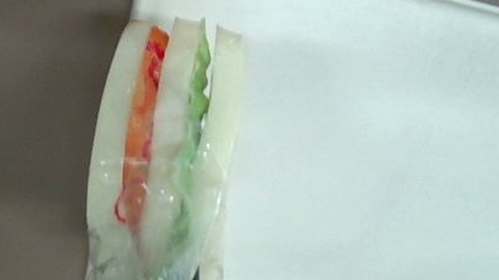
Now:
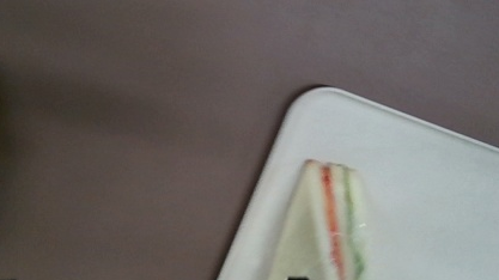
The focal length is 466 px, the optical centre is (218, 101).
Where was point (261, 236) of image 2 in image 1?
hidden
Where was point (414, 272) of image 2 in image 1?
[368, 203]
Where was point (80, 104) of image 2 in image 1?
out of view
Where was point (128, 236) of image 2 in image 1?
out of view
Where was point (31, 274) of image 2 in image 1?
out of view
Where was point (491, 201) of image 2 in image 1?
[464, 88]
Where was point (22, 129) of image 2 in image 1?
out of view
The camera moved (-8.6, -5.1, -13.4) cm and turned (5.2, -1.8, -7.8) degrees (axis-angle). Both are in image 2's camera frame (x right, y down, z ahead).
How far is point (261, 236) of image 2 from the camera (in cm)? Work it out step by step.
In image 1: hidden, so can't triangulate
Depth by eye ≈ 41.9 cm
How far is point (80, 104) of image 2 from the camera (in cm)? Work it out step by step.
In image 1: out of view, so can't triangulate
Depth by eye ≈ 39.2 cm
